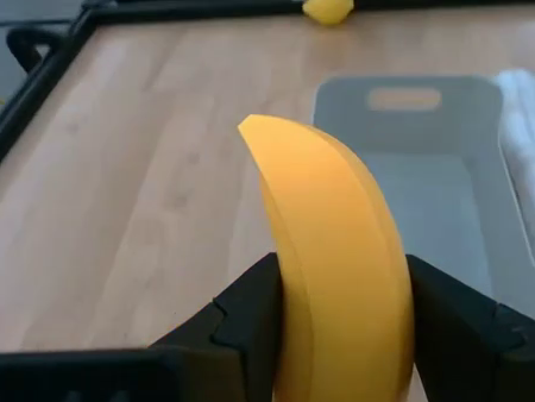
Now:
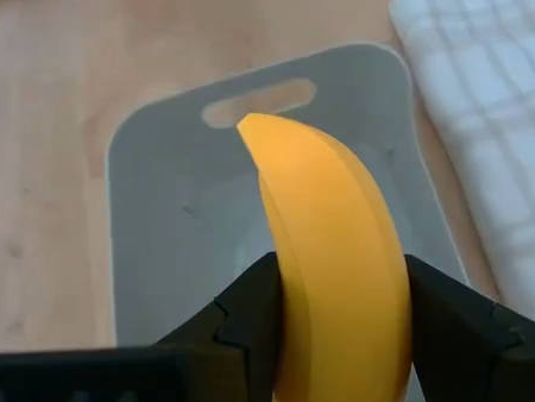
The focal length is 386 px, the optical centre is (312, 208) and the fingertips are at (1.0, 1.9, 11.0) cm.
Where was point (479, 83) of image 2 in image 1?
out of view
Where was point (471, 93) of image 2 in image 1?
[534, 138]
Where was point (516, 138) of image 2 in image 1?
out of view
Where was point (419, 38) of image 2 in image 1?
[508, 100]
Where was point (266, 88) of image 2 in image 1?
[414, 88]
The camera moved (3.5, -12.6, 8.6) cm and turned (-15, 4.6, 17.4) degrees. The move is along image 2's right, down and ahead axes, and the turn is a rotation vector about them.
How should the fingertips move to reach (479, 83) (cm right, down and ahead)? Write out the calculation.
In image 1: out of view, so can't triangulate
Depth by eye ≈ 22.1 cm
Right of the camera = (x - centre x) × depth / focal length = (479 - 312) × 22.1 / 386 = 9.6 cm
Down from the camera = (y - centre y) × depth / focal length = (83 - 208) × 22.1 / 386 = -7.2 cm
Offset = (right, down, depth) - fingertips = (9.6, -7.2, 22.1) - (1.0, 1.9, 11.0) = (8.6, -9.1, 11.1) cm
Between the fingers? no
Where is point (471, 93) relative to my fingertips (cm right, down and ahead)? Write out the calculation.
In image 1: (534, 138)
Lens distortion: small
Without the rotation = (534, 138) rotated by (15, -4.6, -17.4) degrees = (468, -33)
Disparity in y = -33 - 93 = -126 px
Pixels from centre = -33 - 208 = -241 px
Depth = (focal length × move down - pixels from centre × move ahead) / disparity = (386 × (-12.6) - (-241) × 8.6) / (-126) = (-4863.6 - (-2072.6)) / (-126) = -2791 / (-126) = 22.2 cm
Right of the camera = (x - centre x) × depth / focal length = (471 - 312) × 22.2 / 386 = 9.1 cm
Down from the camera = (y - centre y) × depth / focal length = (93 - 208) × 22.2 / 386 = -6.6 cm
Offset = (right, down, depth) - fingertips = (9.1, -6.6, 22.2) - (1.0, 1.9, 11.0) = (8.1, -8.5, 11.2) cm
Between the fingers? no
